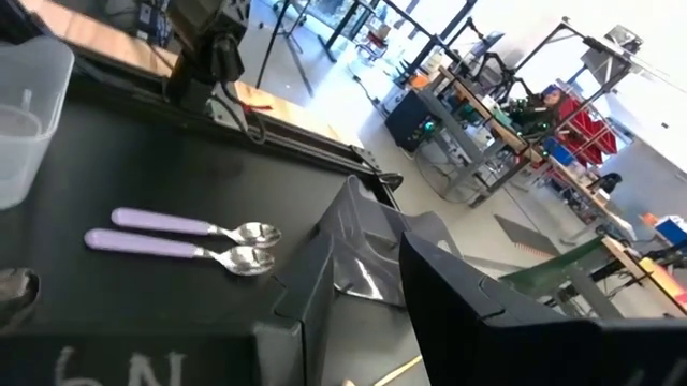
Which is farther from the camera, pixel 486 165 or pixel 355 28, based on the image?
pixel 355 28

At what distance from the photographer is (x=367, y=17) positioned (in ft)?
14.707

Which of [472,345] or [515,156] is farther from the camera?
[515,156]

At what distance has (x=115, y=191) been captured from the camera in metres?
0.329

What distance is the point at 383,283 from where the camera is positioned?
1.405ft

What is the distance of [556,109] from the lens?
3.350 meters

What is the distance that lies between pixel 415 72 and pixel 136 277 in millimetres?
4806

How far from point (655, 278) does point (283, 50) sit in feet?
11.027

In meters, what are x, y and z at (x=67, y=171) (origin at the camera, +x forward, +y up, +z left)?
(0.312, 0.017, 0.248)

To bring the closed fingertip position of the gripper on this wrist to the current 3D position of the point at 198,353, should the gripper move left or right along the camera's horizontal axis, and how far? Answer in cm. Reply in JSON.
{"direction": "left", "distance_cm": 2.4}

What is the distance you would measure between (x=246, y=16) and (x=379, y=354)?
0.421 m

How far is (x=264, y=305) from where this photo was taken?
63 millimetres

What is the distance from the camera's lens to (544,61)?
12.081 feet

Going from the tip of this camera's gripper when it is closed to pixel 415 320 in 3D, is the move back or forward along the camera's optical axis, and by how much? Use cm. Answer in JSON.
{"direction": "back", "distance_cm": 1.9}

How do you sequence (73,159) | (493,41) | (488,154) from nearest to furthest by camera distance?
1. (73,159)
2. (488,154)
3. (493,41)

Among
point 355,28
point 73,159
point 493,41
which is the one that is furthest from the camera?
point 355,28

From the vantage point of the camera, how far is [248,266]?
1.156 feet

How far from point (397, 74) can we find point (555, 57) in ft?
6.066

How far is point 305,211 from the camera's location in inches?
19.28

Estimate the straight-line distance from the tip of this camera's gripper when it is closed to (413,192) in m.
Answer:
2.878

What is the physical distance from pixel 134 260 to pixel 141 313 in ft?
0.161

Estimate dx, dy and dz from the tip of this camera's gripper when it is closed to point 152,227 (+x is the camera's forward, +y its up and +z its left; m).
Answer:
(0.214, -0.017, 0.185)

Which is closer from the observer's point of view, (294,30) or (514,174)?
(514,174)

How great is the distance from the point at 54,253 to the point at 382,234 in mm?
417

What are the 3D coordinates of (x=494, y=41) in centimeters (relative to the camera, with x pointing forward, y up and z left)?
(398.7, 170.7, -176.3)

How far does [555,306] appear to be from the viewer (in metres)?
2.720

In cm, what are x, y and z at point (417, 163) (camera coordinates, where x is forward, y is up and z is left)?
(345.3, 25.7, -74.9)
